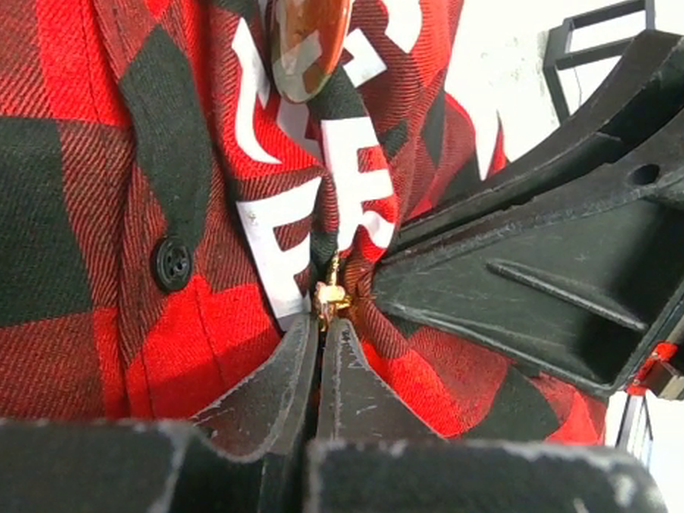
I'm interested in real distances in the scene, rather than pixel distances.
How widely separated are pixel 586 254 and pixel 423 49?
0.072m

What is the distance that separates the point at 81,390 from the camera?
0.343ft

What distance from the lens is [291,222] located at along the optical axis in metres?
0.143

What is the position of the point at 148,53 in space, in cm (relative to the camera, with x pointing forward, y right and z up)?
(12.5, -4.2, 4.4)

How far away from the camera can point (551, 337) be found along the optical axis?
0.172 meters

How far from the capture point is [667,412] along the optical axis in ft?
2.160

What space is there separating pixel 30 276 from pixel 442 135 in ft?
0.497

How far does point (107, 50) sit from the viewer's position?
0.387 feet

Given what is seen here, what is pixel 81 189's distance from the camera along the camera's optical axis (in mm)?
112

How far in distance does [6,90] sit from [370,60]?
86 mm

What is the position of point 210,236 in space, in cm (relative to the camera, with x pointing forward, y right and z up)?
(13.7, -3.1, 0.5)

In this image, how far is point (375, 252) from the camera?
16.0cm

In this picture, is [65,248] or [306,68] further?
[306,68]

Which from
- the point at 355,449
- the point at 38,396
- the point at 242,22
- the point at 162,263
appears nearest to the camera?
the point at 355,449

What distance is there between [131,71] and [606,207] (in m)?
0.119

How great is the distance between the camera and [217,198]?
0.455ft

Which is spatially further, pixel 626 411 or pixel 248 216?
pixel 626 411

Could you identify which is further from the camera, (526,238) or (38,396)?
(526,238)

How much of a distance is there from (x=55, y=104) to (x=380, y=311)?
0.096 meters

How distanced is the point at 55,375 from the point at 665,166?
0.478 feet

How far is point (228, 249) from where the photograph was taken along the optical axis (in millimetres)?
142

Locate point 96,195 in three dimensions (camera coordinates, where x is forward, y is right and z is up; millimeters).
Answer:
(114, -49, 12)

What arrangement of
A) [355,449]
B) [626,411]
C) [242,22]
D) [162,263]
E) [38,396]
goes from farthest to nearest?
[626,411] > [242,22] > [162,263] > [38,396] > [355,449]
